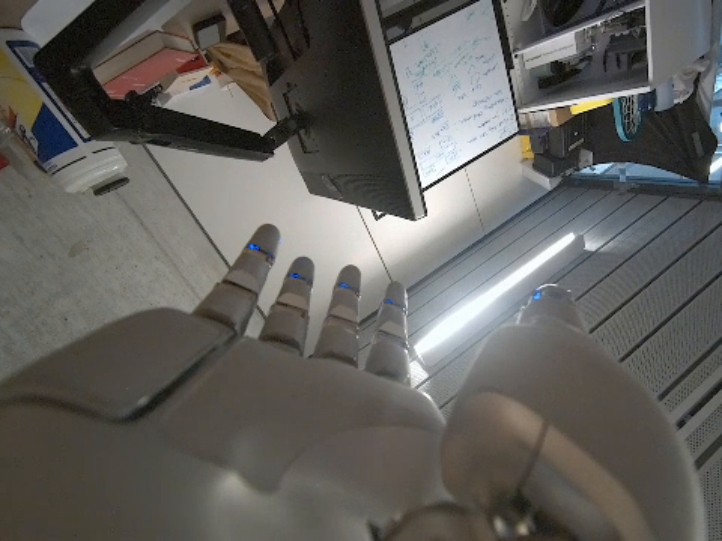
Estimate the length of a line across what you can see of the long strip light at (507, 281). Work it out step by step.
Physical size: about 115.4 cm
Endpoints: (417, 350), (572, 233)
Size in pixels = sqrt((572 - 417)^2 + (350 - 233)^2) = 194 px
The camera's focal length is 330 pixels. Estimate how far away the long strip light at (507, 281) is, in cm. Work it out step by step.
Depth = focal length * physical size / size in pixels = 330 * 115.4 / 194 = 196.3 cm
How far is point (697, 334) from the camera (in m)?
1.37
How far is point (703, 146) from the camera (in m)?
1.78
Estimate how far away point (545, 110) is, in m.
2.15
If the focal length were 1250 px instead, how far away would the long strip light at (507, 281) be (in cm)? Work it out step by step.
Depth = focal length * physical size / size in pixels = 1250 * 115.4 / 194 = 743.6 cm
